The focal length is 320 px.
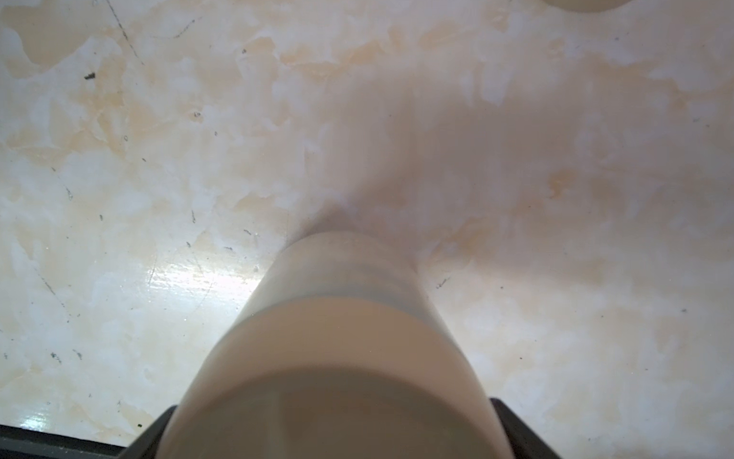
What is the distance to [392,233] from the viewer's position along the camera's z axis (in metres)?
0.174

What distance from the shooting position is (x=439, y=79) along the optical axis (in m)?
0.163

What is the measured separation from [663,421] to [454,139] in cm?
20.0

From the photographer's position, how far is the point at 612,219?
18.2 centimetres

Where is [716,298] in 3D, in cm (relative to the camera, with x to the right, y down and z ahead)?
(18.7, 3.6, 19.3)

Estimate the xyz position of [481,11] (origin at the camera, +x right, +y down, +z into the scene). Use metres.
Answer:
(0.053, -0.095, 0.160)

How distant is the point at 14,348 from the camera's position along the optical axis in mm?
170

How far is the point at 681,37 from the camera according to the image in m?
0.169

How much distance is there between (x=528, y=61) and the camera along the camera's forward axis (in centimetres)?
16.5

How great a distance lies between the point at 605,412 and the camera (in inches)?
7.91

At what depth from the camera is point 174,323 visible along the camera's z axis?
0.174 meters

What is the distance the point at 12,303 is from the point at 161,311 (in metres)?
0.088

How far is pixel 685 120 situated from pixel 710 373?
0.439ft

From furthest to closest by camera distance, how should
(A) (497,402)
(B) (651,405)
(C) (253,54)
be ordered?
1. (B) (651,405)
2. (C) (253,54)
3. (A) (497,402)

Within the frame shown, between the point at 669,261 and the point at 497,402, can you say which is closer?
the point at 497,402

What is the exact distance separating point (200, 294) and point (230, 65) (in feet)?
0.375

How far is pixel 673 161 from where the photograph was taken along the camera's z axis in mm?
179

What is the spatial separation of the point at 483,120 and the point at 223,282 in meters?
0.158

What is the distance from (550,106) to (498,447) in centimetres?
15.6

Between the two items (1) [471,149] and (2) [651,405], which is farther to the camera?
(2) [651,405]

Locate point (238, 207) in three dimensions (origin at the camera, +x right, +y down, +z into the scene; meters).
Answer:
(-0.070, -0.011, 0.166)

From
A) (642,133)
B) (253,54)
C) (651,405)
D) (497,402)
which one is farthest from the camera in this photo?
(651,405)
